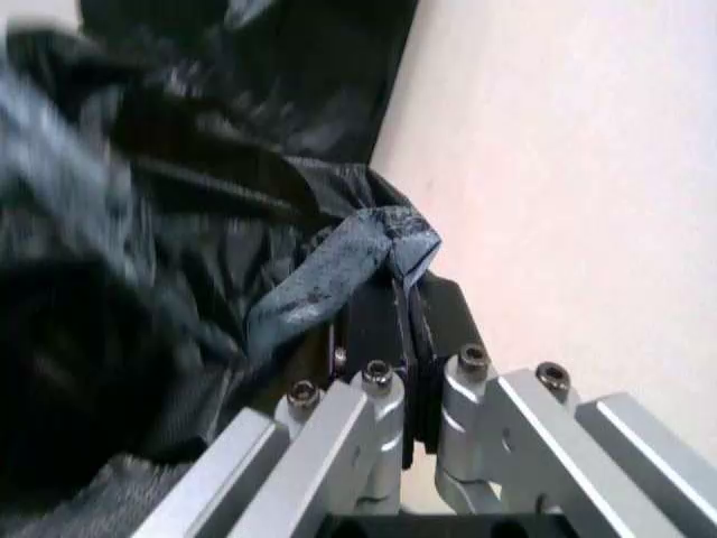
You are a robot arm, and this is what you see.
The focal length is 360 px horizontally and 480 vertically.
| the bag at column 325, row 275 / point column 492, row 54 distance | 26cm |
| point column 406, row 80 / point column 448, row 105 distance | 4cm |
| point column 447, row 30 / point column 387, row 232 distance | 25cm |
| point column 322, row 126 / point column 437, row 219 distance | 14cm |
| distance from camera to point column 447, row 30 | 31cm |
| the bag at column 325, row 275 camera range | 13cm |
